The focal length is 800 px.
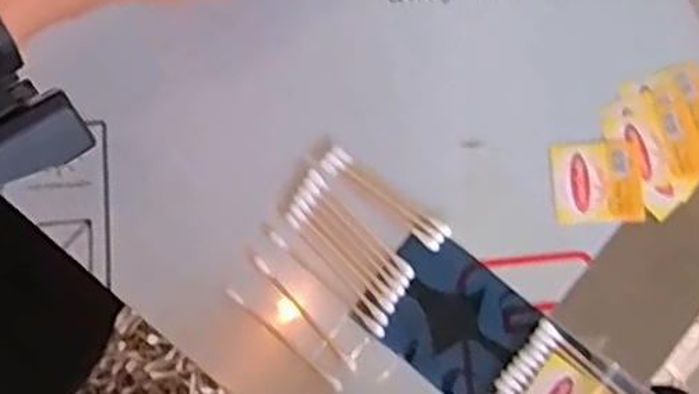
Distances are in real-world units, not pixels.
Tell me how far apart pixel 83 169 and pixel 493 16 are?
8.73 inches

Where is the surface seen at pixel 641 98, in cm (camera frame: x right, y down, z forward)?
(14.8, -5.0, 39.7)

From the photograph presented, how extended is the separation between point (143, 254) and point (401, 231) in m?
0.126

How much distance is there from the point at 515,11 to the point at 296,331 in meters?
0.198

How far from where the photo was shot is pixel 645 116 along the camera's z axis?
1.298 feet

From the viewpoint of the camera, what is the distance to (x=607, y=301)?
0.384 metres

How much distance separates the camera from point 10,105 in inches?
12.62

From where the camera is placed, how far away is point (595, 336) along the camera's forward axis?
379 millimetres

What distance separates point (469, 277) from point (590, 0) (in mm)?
158

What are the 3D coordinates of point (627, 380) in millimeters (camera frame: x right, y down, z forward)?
(131, 86, 369)

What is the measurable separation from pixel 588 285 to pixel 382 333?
103 mm

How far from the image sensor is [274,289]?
1.268ft

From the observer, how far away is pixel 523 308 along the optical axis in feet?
1.253

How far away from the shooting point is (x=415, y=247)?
390 millimetres

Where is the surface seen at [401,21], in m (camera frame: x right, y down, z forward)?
(0.027, -0.091, 0.413)

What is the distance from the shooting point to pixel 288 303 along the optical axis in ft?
1.265

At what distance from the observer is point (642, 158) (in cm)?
39.2
